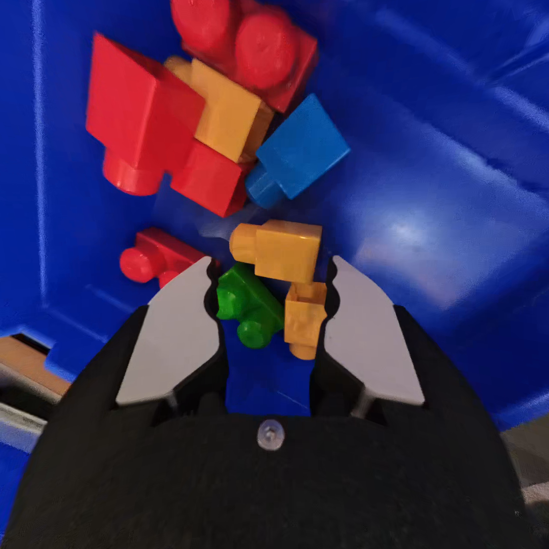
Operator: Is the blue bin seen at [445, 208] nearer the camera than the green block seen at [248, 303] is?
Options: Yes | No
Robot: Yes
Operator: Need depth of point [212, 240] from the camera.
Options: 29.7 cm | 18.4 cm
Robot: 18.4 cm
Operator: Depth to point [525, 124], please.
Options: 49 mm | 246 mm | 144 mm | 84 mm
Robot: 84 mm
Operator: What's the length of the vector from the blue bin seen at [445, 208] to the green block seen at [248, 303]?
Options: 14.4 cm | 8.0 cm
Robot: 14.4 cm
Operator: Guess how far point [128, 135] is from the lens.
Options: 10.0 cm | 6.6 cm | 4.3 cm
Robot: 10.0 cm
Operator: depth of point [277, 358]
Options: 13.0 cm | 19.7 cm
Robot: 19.7 cm
